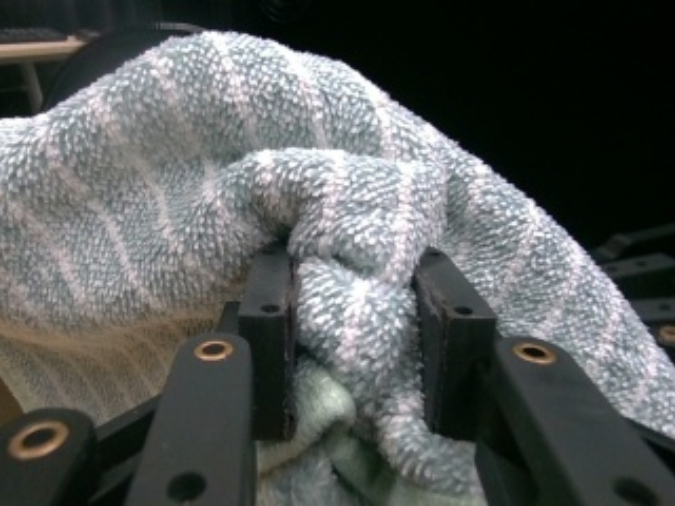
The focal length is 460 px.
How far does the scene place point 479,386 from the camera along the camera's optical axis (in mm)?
77

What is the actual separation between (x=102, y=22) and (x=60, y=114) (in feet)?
5.93

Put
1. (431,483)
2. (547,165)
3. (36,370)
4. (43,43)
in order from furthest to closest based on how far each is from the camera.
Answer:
(43,43) → (547,165) → (36,370) → (431,483)

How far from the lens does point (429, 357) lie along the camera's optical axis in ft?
0.27

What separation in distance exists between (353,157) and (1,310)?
0.291 feet

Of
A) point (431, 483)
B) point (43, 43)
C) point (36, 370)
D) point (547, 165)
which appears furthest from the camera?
point (43, 43)

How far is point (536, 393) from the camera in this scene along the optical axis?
63mm

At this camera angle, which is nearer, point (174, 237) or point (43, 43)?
point (174, 237)

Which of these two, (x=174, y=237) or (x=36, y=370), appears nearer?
(x=174, y=237)

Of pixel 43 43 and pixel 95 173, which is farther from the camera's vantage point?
pixel 43 43

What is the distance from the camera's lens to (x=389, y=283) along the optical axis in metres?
0.09

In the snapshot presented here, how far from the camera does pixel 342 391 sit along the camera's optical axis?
8.3cm

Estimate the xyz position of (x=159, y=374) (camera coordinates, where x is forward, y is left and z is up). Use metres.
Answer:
(0.124, 0.050, -0.034)

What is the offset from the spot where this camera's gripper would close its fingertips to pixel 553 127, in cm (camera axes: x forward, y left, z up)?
(87.7, -44.9, 27.0)

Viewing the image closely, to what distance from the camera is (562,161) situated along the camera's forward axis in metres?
1.00

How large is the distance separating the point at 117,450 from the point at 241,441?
0.076 feet

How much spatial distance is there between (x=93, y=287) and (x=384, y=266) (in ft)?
0.22

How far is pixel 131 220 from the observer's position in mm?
99

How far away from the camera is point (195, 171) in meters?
0.10

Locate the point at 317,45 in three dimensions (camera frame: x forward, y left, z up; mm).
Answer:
(1305, 59, 594)

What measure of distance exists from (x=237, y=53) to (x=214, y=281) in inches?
1.87

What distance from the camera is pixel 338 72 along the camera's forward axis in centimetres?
9.6

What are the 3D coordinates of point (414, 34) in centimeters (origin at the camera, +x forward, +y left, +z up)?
(111.9, -18.4, 52.7)

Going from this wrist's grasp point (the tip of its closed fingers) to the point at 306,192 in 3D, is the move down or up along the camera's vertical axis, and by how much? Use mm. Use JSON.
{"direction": "up", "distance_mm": 20}

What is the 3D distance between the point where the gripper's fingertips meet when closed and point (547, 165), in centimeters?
103.7

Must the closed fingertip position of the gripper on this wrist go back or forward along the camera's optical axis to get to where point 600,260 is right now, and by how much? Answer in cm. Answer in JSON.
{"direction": "forward", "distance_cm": 6.4}
